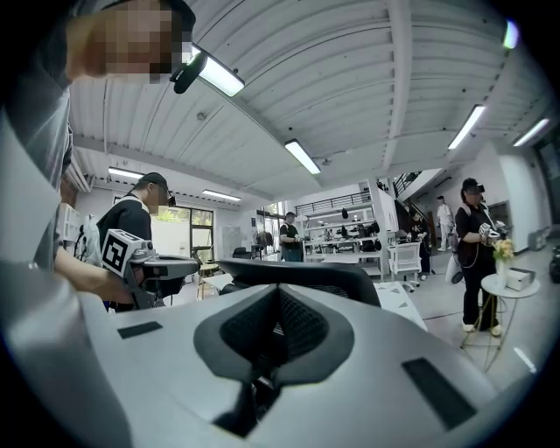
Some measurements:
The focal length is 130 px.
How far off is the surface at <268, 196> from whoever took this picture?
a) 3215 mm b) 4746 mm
b)
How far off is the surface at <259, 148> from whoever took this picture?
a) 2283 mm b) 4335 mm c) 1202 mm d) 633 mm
a)
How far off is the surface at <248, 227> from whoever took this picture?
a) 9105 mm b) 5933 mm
b)
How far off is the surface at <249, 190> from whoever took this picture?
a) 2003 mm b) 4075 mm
b)
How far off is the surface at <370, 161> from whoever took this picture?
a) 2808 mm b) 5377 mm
a)
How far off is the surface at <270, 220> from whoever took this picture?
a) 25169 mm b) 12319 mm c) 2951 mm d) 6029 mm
d)
